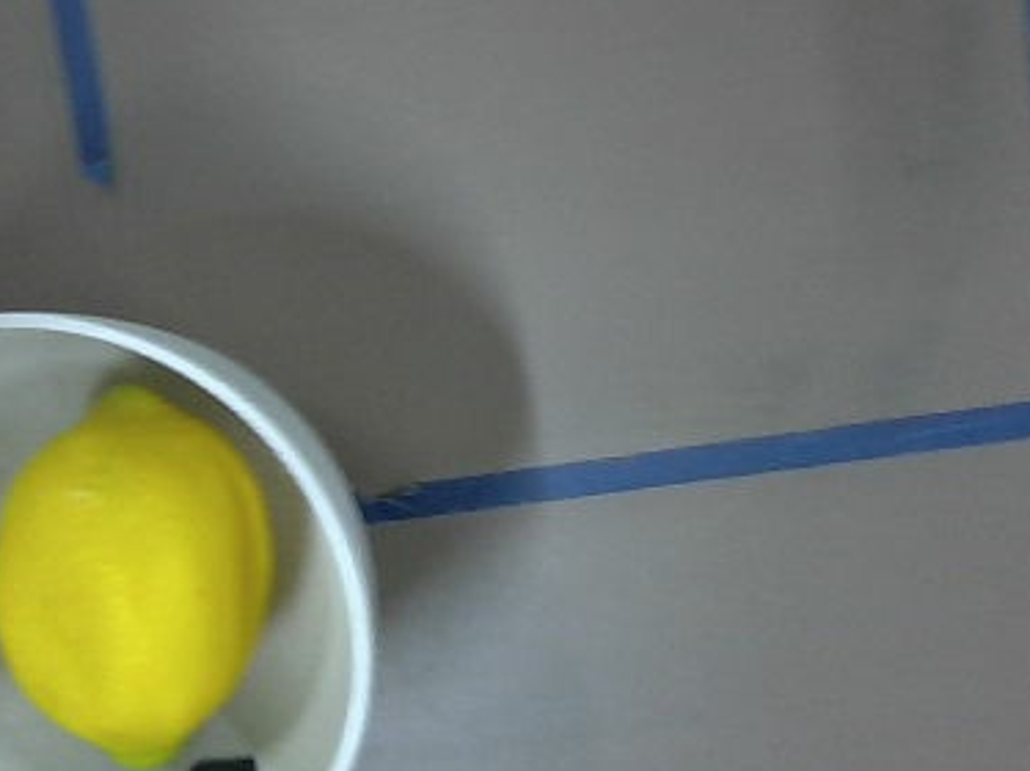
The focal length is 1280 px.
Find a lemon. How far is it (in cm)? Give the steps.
Position in the image: (130, 582)
Edges: (45, 713), (217, 434)
Size in pixels = sqrt((217 - 45)**2 + (713 - 434)**2) = 328 px
True size ~ 8.4 cm
Depth = focal length * true size / size in pixels = 1280 * 8.4 / 328 = 32.8 cm
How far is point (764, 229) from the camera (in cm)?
33.3
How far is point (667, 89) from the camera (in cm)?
32.8
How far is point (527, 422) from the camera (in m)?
0.348
